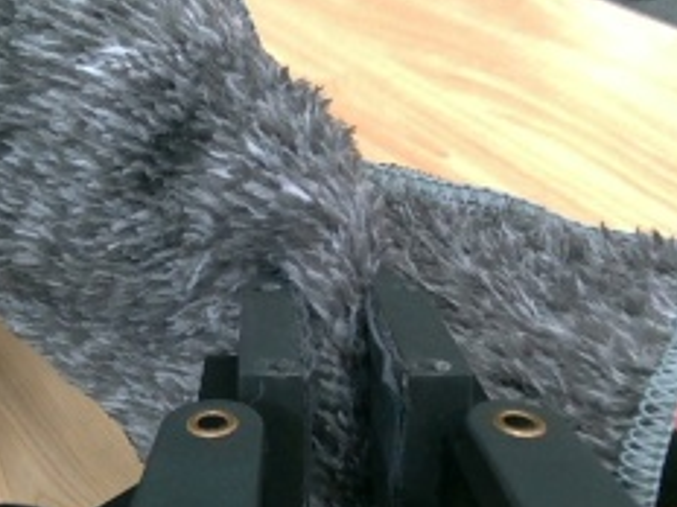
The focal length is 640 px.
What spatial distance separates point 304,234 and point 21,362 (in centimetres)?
26.9

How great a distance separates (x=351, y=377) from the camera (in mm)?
95

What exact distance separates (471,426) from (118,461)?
24.6 centimetres

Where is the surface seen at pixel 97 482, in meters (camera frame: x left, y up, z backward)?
(0.108, -0.103, -0.271)

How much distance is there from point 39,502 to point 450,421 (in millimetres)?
255

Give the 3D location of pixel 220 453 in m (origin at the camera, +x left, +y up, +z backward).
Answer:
(0.012, -0.021, -0.064)

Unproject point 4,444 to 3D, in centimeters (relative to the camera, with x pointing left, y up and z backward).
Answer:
(16.0, -9.1, -28.4)

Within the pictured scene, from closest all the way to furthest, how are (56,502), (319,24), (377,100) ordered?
(56,502) < (377,100) < (319,24)

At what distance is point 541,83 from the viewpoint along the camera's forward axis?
418 mm

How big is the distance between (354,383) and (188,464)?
0.038 metres

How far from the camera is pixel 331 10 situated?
0.489m

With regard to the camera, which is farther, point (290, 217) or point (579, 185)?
point (579, 185)

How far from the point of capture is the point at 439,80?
16.84 inches

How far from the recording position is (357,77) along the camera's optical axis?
1.431 ft

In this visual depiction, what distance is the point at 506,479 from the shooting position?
0.064 meters

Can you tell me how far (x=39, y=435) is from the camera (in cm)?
28.6

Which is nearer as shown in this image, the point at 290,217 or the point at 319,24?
the point at 290,217

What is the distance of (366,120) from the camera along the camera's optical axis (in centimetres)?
40.8

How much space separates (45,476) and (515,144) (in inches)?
12.18

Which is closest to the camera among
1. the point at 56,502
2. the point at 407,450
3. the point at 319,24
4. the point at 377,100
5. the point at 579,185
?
the point at 407,450

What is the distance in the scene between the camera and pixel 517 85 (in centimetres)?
41.9

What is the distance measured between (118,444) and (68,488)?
28 mm

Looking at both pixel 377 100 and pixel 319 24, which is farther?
pixel 319 24
